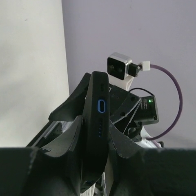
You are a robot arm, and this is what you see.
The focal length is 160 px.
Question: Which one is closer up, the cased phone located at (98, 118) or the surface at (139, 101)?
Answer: the cased phone located at (98, 118)

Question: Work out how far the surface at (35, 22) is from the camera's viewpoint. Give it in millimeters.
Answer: approximately 479 mm

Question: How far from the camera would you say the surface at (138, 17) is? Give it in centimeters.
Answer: approximately 67.0 cm

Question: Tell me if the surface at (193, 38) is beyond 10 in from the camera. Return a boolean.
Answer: true

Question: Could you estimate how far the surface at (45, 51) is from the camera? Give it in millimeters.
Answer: approximately 557 mm

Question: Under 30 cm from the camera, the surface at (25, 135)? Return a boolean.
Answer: false

